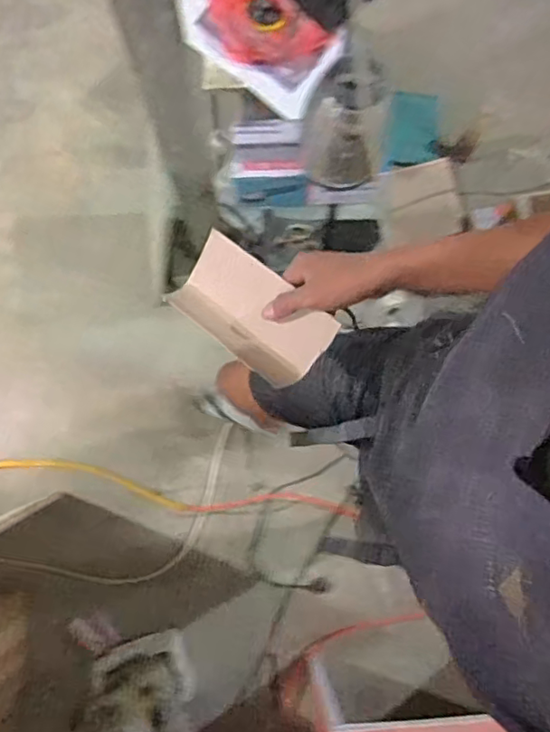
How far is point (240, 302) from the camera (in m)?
0.606
